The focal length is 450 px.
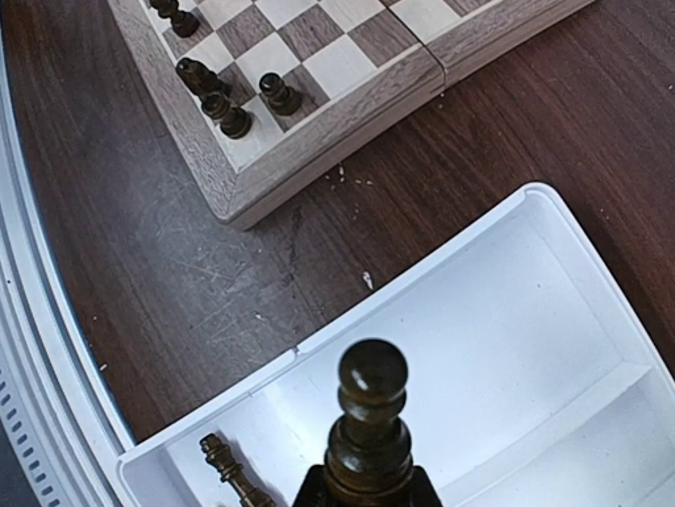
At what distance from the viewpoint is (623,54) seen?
0.218 m

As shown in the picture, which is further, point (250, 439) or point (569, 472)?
point (250, 439)

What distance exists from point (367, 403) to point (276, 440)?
187 millimetres

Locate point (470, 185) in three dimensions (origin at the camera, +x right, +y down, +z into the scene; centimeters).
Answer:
(7.0, -3.6, 22.8)

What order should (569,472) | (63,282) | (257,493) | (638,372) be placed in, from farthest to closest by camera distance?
(63,282) → (257,493) → (569,472) → (638,372)

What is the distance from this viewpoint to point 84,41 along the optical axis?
0.308m

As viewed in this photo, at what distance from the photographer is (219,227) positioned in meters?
0.256

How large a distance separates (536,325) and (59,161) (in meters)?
0.342

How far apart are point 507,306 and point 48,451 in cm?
32.8

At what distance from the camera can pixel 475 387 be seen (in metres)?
0.212

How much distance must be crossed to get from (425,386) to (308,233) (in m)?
0.102

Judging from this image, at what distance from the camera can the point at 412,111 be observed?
0.775ft

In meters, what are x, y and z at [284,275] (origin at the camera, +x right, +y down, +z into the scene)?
(-0.029, 0.012, 0.243)

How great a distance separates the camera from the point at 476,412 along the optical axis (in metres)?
0.210

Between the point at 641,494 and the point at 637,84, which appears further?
the point at 637,84

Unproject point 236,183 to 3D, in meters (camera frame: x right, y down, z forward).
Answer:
(-0.053, -0.036, 0.229)

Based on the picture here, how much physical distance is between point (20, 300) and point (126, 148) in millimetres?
148

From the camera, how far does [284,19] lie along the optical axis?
23.7 centimetres

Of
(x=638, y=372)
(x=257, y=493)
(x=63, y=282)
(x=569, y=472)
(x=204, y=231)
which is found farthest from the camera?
(x=63, y=282)

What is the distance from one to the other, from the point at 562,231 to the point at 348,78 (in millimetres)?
133

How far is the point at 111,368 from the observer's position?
26.1 cm

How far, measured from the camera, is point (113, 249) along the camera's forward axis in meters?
0.271

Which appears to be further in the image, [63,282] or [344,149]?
[63,282]
